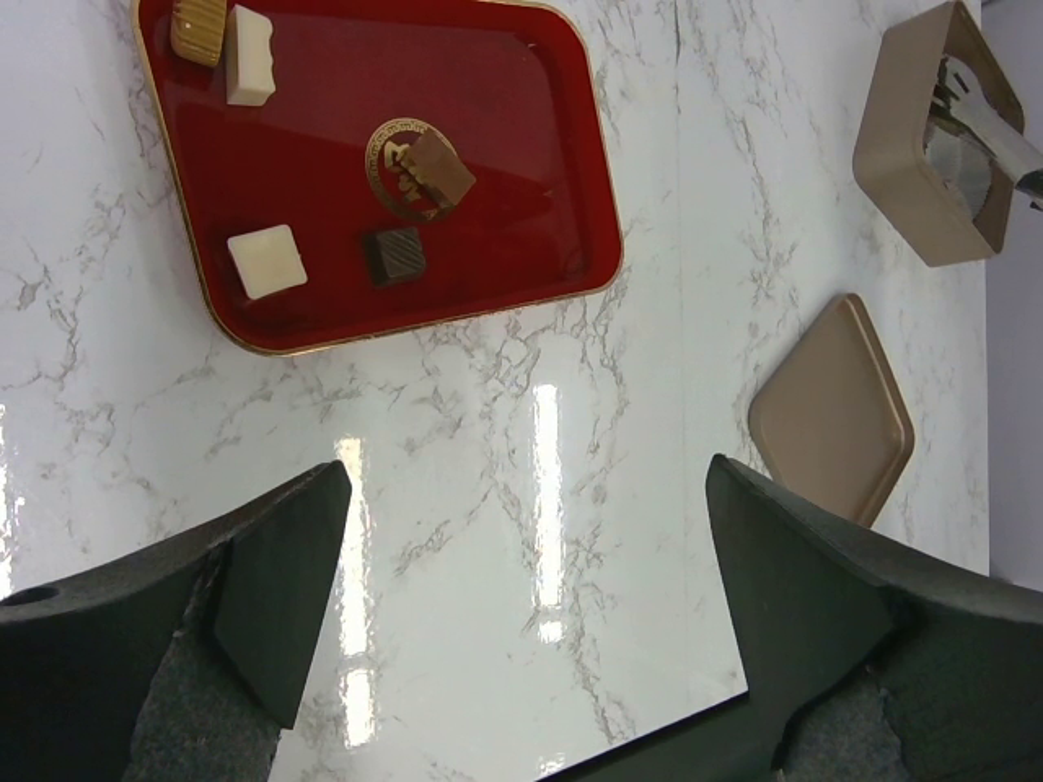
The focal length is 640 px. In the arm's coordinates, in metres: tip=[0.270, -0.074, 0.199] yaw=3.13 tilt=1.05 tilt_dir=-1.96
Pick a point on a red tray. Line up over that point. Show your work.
Red tray: pixel (538, 147)
Spot straight below the gripper: (314, 452)
Gap right in the image ≈ 0.127 m
Gap up in the image ≈ 0.180 m
Image right, in the arm's axes = (cos(yaw), sin(yaw)) = (cos(3.13), sin(3.13)) = (-1.000, 0.012)
Image up, in the arm's axes = (-sin(yaw), cos(yaw)) = (-0.012, -1.000)
Move = gap right × image right + gap up × image up = 0.127 × (-1.000, 0.012) + 0.180 × (-0.012, -1.000) = (-0.129, -0.178) m
New position = tip + move = (0.270, -0.074) + (-0.129, -0.178) = (0.141, -0.252) m
Distance to move = √((-0.129)² + (-0.178)²) = 0.220 m
Lined up already (within 0.02 m)? 0.220 ≥ 0.02, so no
